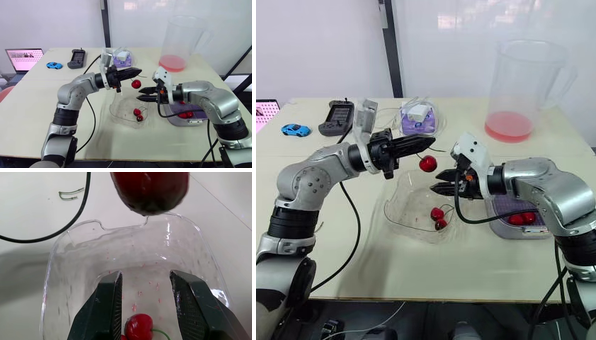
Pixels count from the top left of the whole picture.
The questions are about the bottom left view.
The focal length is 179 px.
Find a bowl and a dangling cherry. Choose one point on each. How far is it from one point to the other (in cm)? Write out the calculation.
Bowl: at (75, 284), depth ~ 24.5 cm
Dangling cherry: at (149, 179), depth ~ 5.8 cm
Difference in the image plane ~ 10.0 cm
Depth difference = 24.5 - 5.8 = 18.7 cm
Straight-line distance = sqrt(difference in the image plane**2 + depth difference**2) = sqrt(10.0**2 + 18.7**2) = 21.2 cm
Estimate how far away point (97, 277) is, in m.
0.249
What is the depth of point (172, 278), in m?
0.099
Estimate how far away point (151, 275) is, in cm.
24.2
